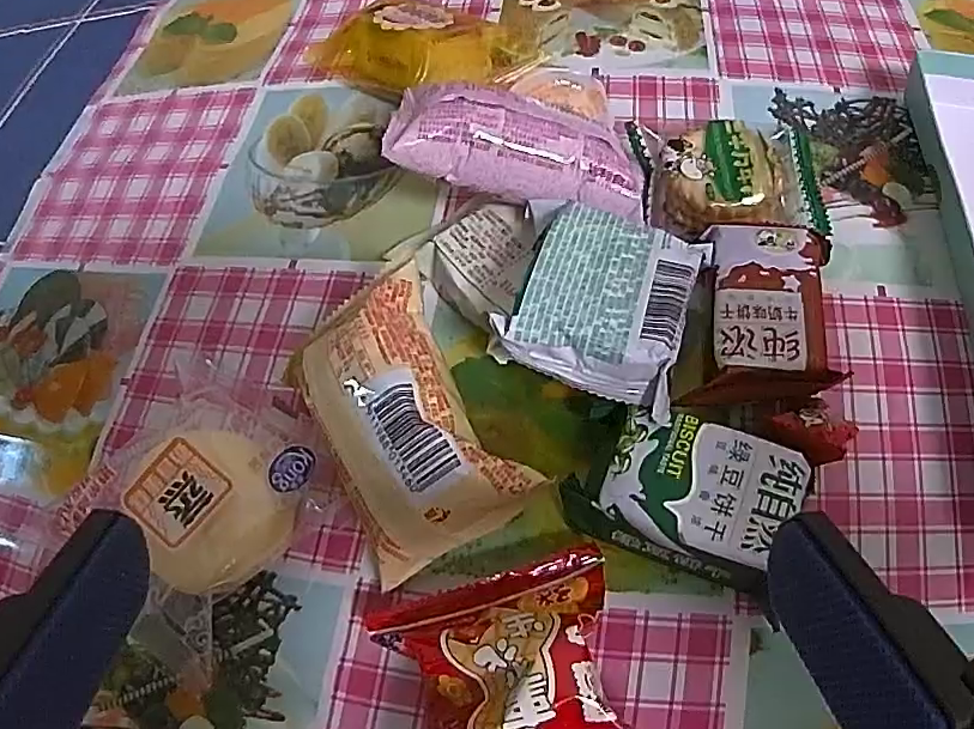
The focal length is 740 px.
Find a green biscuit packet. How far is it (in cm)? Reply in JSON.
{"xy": [697, 497], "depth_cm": 20.6}
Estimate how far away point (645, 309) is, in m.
0.223
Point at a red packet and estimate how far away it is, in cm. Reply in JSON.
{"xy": [518, 694], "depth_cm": 16.1}
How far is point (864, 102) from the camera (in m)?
0.314
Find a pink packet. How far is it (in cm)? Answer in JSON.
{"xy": [506, 138], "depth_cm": 26.3}
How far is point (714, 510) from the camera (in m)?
0.202
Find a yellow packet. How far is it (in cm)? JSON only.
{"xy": [401, 425], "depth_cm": 21.6}
